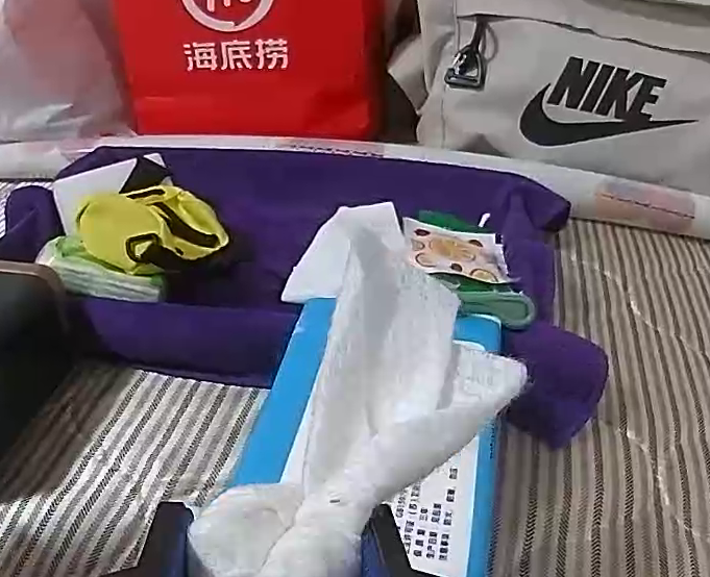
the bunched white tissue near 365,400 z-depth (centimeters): 13.5
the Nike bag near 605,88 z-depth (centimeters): 45.8
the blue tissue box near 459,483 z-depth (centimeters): 20.3
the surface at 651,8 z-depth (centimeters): 45.5
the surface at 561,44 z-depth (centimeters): 46.3
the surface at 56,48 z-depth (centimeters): 52.1
